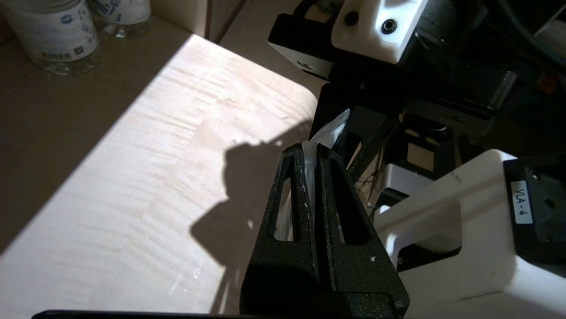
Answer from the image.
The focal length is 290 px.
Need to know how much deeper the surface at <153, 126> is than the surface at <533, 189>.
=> The surface at <153, 126> sits deeper in the scene than the surface at <533, 189>, by 9.4 centimeters.
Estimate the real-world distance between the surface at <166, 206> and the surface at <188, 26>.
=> The vector from the surface at <166, 206> to the surface at <188, 26> has a length of 24.5 centimeters.
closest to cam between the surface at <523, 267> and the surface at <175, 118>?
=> Between the surface at <523, 267> and the surface at <175, 118>, the one that comes first in depth is the surface at <523, 267>.
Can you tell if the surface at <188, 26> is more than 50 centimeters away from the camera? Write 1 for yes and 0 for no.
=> 0
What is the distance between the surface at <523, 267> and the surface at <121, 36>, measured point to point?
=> The distance from the surface at <523, 267> to the surface at <121, 36> is 46.1 centimeters.
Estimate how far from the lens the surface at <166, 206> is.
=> The depth at the surface at <166, 206> is 28.9 centimeters.
